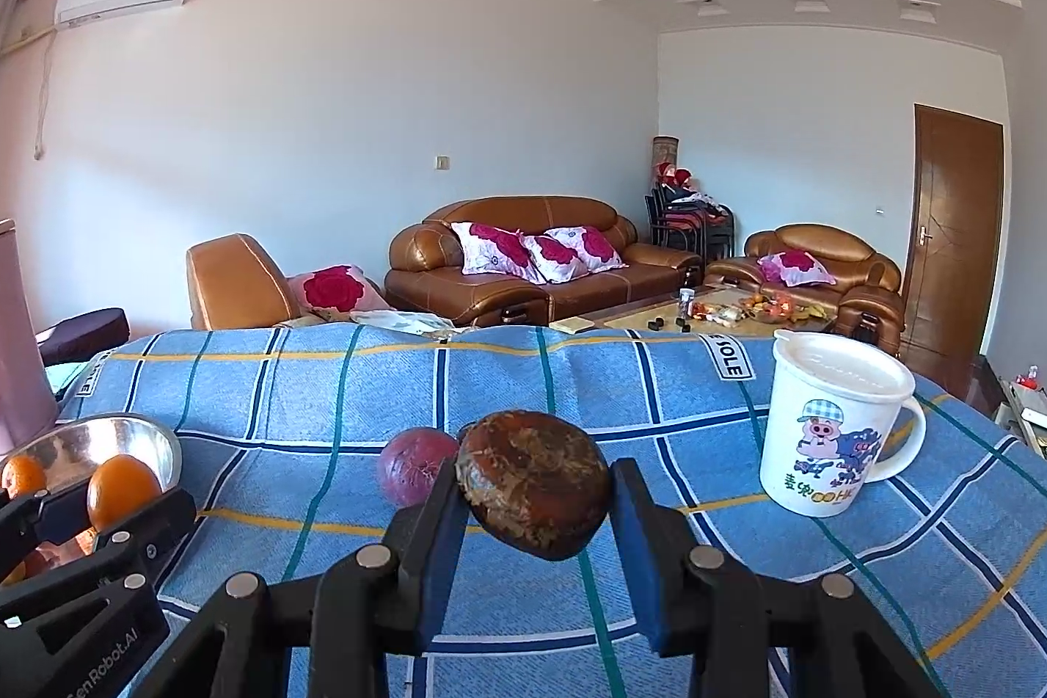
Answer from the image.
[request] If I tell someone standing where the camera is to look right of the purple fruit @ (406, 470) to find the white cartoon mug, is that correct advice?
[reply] Yes.
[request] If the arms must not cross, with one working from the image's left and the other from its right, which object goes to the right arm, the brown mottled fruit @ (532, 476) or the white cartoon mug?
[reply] The white cartoon mug.
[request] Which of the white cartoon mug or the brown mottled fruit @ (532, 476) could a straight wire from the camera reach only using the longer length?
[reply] The white cartoon mug.
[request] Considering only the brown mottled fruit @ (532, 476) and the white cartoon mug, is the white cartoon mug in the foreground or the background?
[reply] The background.
